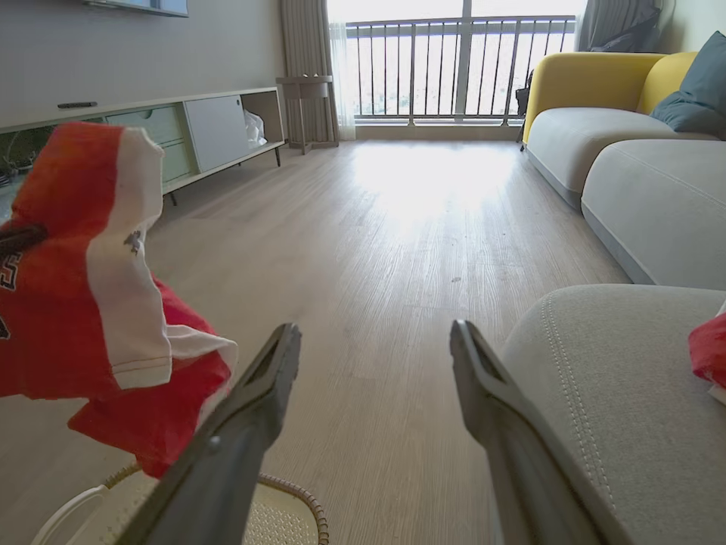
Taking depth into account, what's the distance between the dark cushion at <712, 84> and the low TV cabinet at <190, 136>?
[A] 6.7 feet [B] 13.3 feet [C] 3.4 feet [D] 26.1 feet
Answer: [A]
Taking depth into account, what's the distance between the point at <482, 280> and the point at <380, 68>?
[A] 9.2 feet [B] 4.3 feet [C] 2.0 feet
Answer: [A]
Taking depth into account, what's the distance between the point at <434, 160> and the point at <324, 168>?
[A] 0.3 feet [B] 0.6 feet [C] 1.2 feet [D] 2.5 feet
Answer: [D]
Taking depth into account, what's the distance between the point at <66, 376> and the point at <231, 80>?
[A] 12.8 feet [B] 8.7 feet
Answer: [B]
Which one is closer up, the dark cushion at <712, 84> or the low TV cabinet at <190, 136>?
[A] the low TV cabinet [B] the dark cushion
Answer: [B]
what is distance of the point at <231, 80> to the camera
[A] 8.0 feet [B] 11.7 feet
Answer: [A]
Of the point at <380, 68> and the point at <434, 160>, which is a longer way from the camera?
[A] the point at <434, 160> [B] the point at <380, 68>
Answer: [B]
